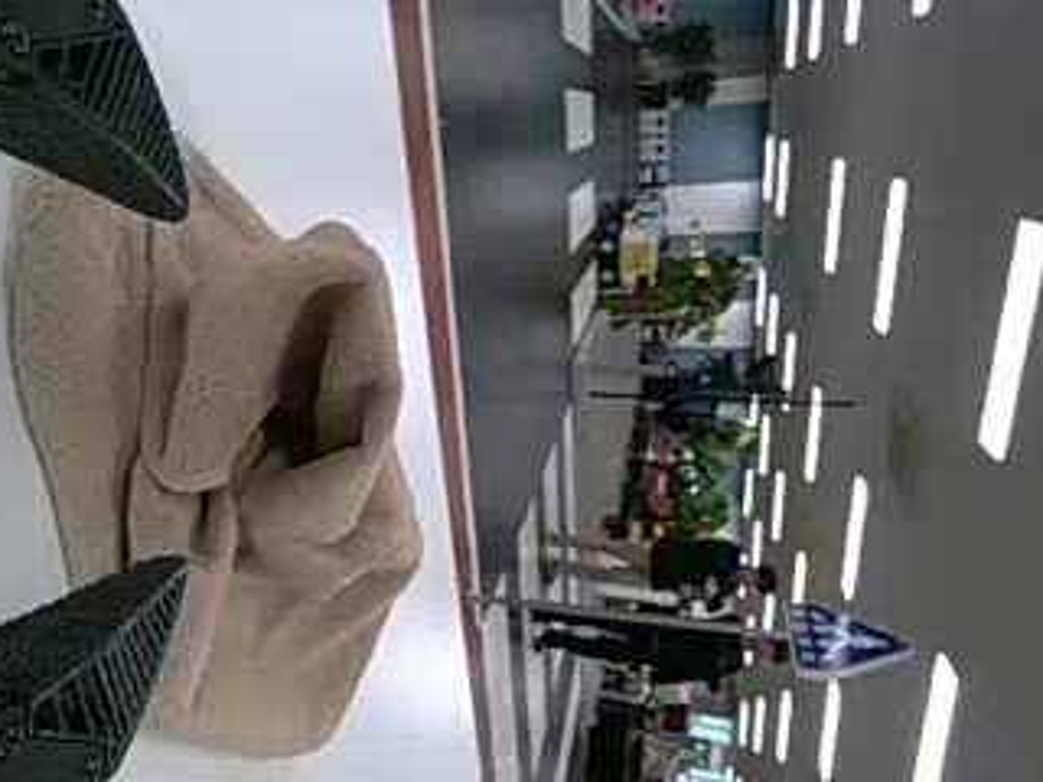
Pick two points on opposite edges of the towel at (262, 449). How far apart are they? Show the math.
Actual span ~ 14.6 cm
Edge pixels: (46, 480), (392, 431)
Span in the image = sqrt((392 - 46)**2 + (480 - 431)**2) = 349 px
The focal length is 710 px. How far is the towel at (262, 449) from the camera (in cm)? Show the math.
Distance from the camera = focal length * actual span / span in the image = 710 * 14.6 / 349 = 29.7 cm
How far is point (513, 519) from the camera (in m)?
4.66
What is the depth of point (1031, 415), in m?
3.50
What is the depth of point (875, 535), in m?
6.14
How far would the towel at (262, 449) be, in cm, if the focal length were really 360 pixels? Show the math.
Distance from the camera = focal length * actual span / span in the image = 360 * 14.6 / 349 = 15.1 cm
